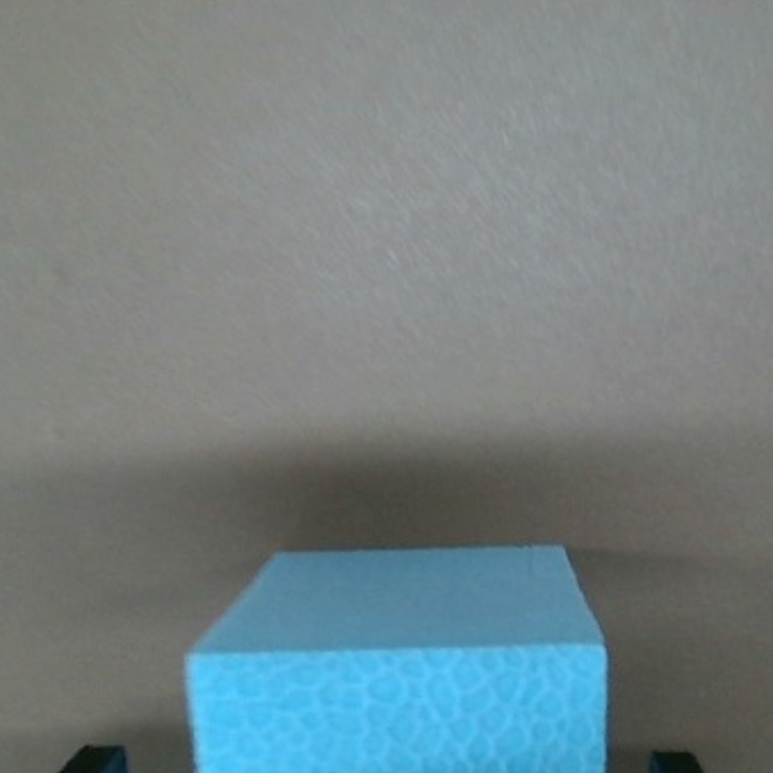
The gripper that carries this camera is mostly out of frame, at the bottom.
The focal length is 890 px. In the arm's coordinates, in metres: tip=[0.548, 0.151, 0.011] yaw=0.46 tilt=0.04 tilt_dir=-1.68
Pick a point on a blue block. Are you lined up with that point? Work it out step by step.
Blue block: pixel (402, 703)
Spot straight below the gripper: (391, 768)
Gap right in the picture ≈ 0.006 m
Gap up in the picture ≈ 0.033 m
Picture right, in the arm's axes = (cos(yaw), sin(yaw)) = (cos(0.46), sin(0.46)) = (0.896, 0.444)
Picture up, in the arm's axes = (-sin(yaw), cos(yaw)) = (-0.444, 0.896)
Move = gap right × picture right + gap up × picture up = 0.006 × (0.896, 0.444) + 0.033 × (-0.444, 0.896) = (-0.009, 0.032) m
Target = tip + move = (0.548, 0.151) + (-0.009, 0.032) = (0.539, 0.183) m
Distance to move = √((-0.009)² + 0.032²) = 0.033 m
Lined up (within 0.02 m)? 0.033 ≥ 0.02, so no
